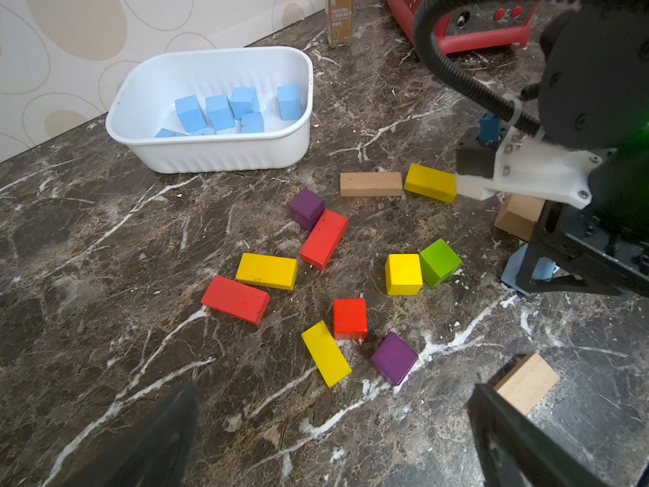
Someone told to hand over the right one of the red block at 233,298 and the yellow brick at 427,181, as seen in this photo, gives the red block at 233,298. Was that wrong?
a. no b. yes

b

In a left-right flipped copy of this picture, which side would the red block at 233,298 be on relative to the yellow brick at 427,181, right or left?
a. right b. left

a

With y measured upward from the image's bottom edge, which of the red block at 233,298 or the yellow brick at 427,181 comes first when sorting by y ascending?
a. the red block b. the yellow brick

a

